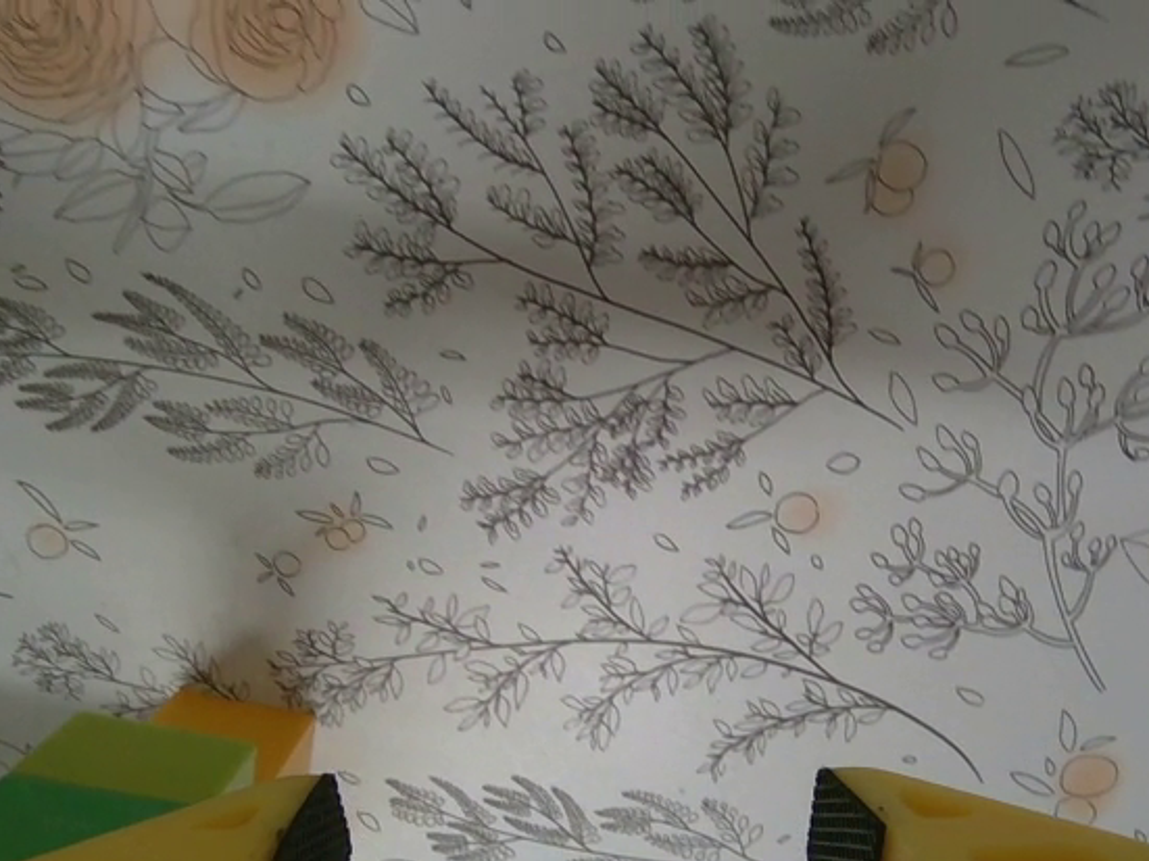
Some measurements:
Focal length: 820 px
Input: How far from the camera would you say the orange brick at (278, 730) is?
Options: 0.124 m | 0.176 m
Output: 0.176 m
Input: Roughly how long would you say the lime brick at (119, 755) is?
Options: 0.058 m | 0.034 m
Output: 0.034 m
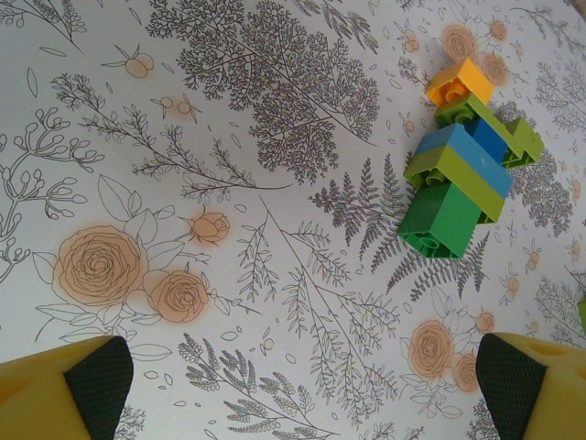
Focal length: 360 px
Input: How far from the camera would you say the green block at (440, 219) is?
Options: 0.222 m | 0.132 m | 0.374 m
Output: 0.222 m
